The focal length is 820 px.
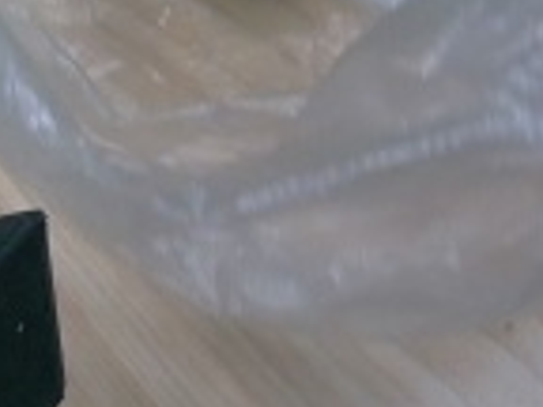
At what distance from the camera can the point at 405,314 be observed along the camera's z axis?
209 millimetres

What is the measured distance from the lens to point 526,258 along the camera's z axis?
0.22 meters

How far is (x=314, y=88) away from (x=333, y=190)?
3.2 centimetres

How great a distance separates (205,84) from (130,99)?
0.067ft

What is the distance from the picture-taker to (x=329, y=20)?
0.24 meters

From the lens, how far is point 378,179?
0.708 feet

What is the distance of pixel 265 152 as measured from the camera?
217mm

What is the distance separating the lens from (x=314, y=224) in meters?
0.21

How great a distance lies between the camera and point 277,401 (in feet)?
0.64

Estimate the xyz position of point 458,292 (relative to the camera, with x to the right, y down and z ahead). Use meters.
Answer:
(0.050, 0.023, 0.213)

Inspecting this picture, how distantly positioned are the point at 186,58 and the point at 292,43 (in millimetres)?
30

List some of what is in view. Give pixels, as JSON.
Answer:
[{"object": "crumpled clear plastic bag", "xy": [537, 88]}]

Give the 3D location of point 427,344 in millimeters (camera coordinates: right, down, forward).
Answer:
(40, 36, 206)

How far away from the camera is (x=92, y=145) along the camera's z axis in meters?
0.21

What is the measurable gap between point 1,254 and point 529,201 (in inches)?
6.84
